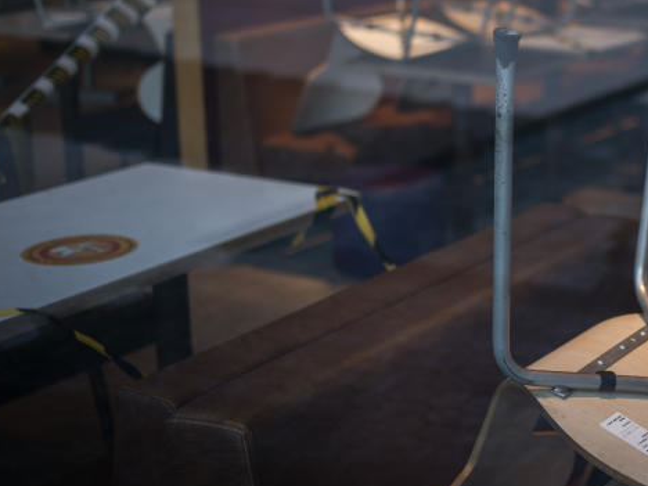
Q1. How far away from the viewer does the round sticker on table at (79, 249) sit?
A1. 9.9 ft

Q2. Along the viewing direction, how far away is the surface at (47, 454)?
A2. 9.3 ft

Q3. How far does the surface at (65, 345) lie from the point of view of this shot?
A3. 9.5 ft

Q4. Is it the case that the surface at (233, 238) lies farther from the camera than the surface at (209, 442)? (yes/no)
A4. yes

